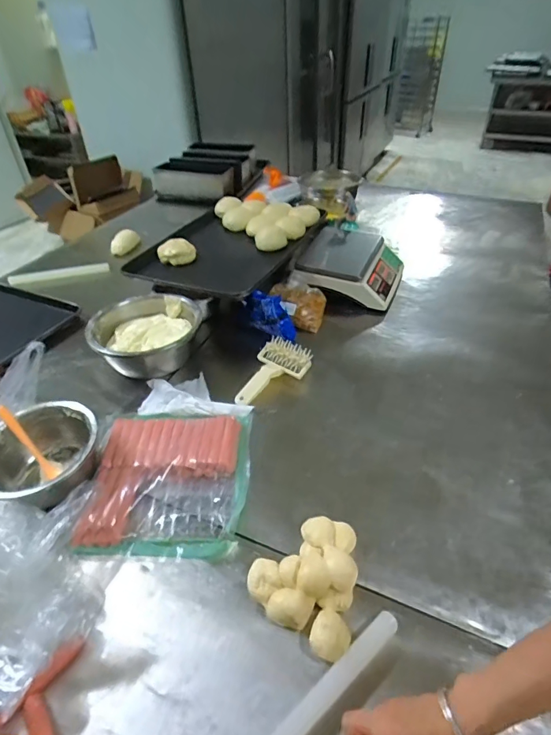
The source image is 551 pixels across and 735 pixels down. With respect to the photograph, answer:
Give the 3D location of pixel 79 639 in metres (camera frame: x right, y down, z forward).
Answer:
(-0.243, 0.338, 0.527)

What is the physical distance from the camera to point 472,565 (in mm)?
612

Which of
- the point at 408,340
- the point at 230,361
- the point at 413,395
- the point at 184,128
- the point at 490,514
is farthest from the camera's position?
the point at 184,128

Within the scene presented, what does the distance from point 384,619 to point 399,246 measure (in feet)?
4.653

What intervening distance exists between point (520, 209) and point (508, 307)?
28.48 inches

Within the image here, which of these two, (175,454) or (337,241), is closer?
(175,454)

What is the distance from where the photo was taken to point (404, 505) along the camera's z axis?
0.678 m

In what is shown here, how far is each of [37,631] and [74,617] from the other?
4.0 centimetres

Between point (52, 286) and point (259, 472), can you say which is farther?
point (52, 286)

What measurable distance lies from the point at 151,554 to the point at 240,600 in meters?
0.158

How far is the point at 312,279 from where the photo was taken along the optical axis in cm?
113.5

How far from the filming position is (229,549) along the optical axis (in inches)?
25.17

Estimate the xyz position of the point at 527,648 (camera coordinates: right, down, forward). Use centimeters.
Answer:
(23.3, 26.0, 39.4)

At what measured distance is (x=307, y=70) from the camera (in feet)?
6.996

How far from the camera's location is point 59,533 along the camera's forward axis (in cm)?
60.0

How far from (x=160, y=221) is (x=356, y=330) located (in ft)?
3.964

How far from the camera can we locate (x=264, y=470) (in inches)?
29.53

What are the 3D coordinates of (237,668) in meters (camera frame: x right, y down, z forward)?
(-0.047, 0.372, 0.524)

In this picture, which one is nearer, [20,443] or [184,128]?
[20,443]

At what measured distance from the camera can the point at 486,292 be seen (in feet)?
3.846

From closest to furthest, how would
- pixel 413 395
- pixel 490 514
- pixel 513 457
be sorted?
pixel 490 514
pixel 513 457
pixel 413 395

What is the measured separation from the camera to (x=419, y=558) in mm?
620

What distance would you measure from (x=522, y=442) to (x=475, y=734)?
0.513 metres
